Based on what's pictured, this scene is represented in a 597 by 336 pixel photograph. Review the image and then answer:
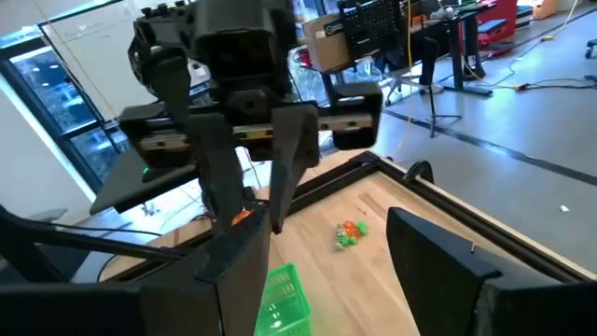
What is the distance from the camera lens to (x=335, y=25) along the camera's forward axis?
2.22 m

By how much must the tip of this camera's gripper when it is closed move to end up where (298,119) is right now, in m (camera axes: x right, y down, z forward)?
(-0.014, -0.051, 0.090)

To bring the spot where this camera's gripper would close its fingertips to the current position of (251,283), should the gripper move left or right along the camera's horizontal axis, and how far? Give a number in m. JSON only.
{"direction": "left", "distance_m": 0.025}

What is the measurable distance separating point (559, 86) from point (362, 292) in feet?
10.47

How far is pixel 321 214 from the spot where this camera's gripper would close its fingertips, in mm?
578

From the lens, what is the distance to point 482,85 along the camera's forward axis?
313.4 cm

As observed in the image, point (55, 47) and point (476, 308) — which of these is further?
point (55, 47)

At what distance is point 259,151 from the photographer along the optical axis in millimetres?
243

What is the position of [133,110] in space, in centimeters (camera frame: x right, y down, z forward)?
(-12.0, -4.0, 21.1)

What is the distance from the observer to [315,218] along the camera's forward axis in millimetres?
670

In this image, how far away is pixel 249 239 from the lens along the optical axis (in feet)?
0.26

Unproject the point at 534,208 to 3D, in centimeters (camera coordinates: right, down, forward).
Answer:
(124.0, 22.0, 161.7)

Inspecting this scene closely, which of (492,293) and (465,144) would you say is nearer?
(492,293)

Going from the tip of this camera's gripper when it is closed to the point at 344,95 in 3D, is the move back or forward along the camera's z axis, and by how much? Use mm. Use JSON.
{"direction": "forward", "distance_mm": 105}

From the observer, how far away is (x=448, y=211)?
1.830ft

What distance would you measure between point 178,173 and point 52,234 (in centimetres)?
47.3

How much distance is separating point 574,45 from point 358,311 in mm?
4267

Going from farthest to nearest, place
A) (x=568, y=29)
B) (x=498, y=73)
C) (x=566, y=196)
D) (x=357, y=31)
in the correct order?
(x=568, y=29) → (x=498, y=73) → (x=357, y=31) → (x=566, y=196)

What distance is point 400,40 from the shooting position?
7.743 feet

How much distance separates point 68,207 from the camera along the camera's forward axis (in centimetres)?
302.7

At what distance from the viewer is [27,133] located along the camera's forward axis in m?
2.75

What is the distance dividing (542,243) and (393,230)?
69.56 inches

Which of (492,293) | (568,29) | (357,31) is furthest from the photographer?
(568,29)

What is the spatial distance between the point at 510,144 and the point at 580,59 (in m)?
1.67

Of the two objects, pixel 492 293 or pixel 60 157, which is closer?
pixel 492 293

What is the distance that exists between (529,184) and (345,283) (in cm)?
180.6

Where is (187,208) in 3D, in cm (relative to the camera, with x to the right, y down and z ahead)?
(-104.3, 36.4, 269.8)
